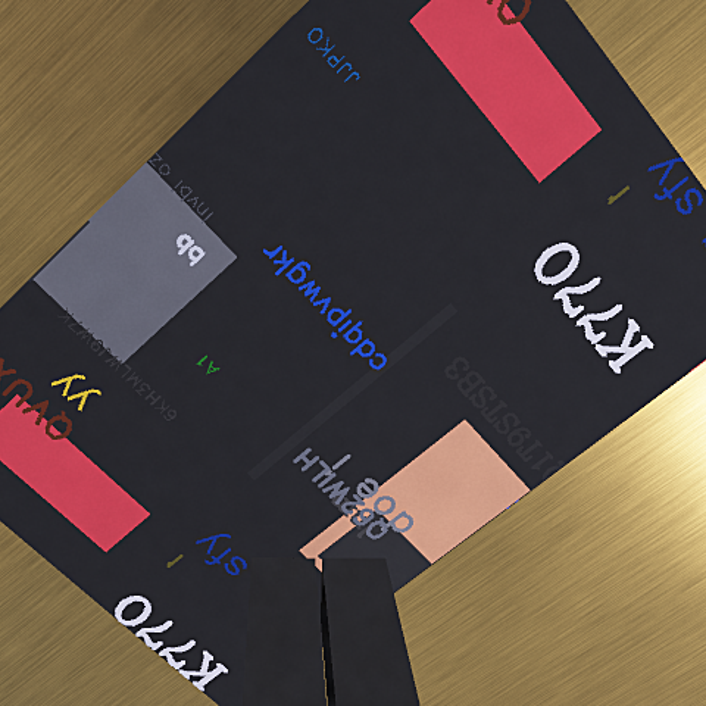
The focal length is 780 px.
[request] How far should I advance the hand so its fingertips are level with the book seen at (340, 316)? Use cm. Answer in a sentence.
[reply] Projected onto the approach axis, the distance from the fingertips to the book seen at (340, 316) comes to 11.5 cm.
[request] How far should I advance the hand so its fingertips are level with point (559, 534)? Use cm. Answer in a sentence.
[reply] Projected onto the approach axis, the distance from the fingertips to point (559, 534) comes to 15.1 cm.
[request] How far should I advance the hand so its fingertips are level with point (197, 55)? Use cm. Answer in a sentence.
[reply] Projected onto the approach axis, the distance from the fingertips to point (197, 55) comes to 14.8 cm.
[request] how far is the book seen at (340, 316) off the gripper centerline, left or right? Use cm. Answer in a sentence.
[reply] Measured left/right from the fingertips, the book seen at (340, 316) sits 1.2 cm right.
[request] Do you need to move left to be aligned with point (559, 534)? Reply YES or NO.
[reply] NO
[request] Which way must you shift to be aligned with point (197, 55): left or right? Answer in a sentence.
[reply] Point (197, 55) lies to the gripper's left.
